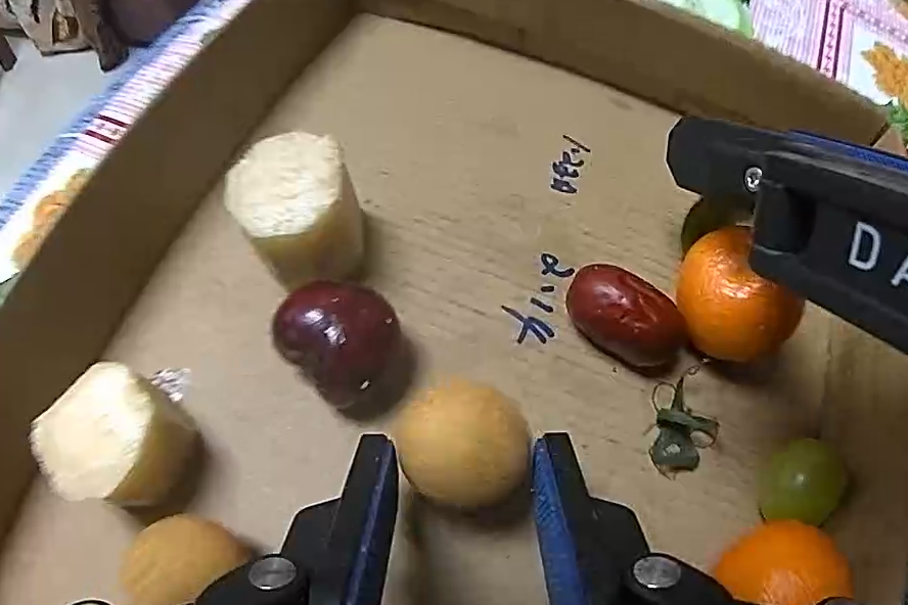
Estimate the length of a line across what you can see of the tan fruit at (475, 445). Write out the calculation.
Real size ≈ 2.6 cm
Edge pixels: (402, 469), (530, 429)
Size in the image = √((530 - 402)² + (469 - 429)²) = 134 px
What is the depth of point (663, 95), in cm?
20.2
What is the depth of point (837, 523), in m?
0.129
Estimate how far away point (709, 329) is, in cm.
14.5
